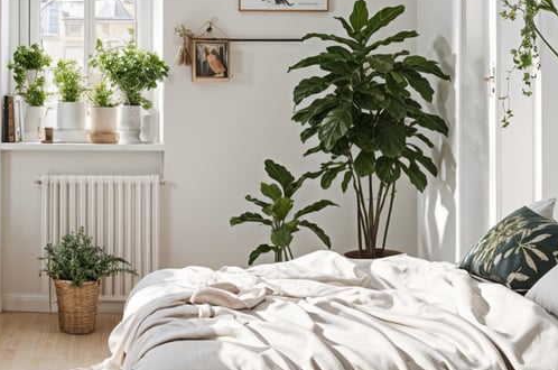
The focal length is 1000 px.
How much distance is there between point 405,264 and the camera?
3.82m

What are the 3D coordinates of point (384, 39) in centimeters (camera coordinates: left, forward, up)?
(-52, 509, 73)

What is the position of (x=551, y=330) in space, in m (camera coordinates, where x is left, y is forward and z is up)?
(-0.70, 2.78, -0.37)

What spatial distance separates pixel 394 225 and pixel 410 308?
7.59 feet

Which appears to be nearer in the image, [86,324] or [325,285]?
[325,285]

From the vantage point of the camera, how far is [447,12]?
4.93 metres

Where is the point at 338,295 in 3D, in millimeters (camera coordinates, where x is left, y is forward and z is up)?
(-191, 3393, -359)

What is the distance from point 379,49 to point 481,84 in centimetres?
103

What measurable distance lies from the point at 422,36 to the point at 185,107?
1.30 m

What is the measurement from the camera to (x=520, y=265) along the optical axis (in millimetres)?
3355

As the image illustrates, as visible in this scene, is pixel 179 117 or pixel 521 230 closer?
pixel 521 230

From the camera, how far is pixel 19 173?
5.22m

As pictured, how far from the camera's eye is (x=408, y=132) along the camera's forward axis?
15.9 feet

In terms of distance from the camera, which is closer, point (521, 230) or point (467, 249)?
point (521, 230)

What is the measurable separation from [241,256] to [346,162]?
79 centimetres

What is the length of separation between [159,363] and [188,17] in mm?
2880

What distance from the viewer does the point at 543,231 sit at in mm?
3397

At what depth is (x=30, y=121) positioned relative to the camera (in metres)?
5.28

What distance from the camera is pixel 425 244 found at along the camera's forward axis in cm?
542

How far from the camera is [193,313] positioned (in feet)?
10.6

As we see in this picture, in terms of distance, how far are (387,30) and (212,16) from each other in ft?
3.08
